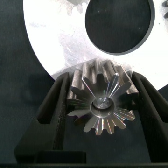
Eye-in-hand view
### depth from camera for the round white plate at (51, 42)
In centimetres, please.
11.4cm

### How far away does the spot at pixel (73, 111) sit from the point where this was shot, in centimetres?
10.1cm

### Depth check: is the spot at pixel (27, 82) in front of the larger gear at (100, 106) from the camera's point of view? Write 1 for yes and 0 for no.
0

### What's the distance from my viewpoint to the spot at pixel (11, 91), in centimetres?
14.2cm

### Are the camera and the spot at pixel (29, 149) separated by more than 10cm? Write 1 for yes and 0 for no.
0

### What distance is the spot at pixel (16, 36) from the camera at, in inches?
4.8in

